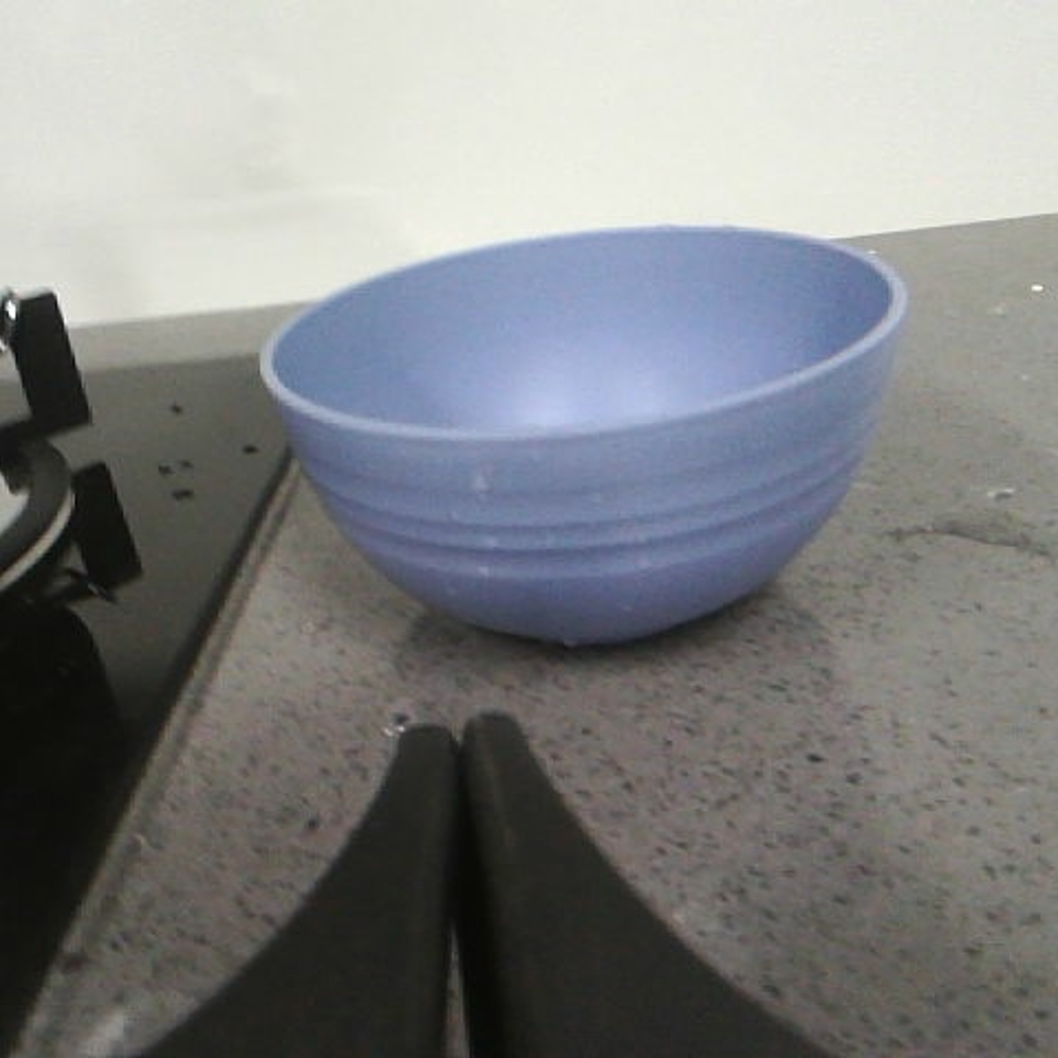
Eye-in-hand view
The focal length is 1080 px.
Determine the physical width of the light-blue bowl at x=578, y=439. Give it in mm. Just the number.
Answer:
120
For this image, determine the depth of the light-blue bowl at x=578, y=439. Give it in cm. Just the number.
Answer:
19.4
